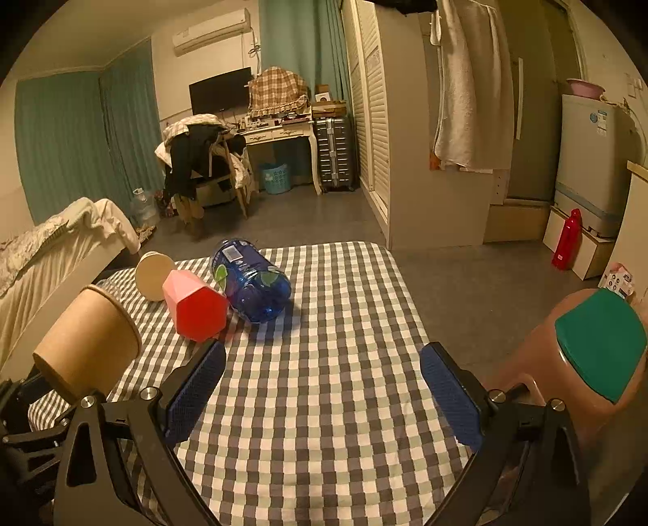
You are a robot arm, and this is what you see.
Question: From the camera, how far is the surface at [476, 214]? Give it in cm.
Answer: The surface at [476, 214] appears at a camera distance of 115 centimetres.

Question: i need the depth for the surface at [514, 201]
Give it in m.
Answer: The estimated depth of the surface at [514, 201] from the camera is 1.12 metres.

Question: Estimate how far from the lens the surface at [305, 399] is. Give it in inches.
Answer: The range from the camera to the surface at [305, 399] is 7 inches.

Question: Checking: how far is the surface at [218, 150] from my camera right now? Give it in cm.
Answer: The depth of the surface at [218, 150] is 149 centimetres.

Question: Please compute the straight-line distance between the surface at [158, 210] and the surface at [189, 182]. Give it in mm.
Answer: A straight line from the surface at [158, 210] to the surface at [189, 182] would be 1264 millimetres long.

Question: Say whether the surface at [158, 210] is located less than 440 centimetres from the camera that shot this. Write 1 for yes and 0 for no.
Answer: 1

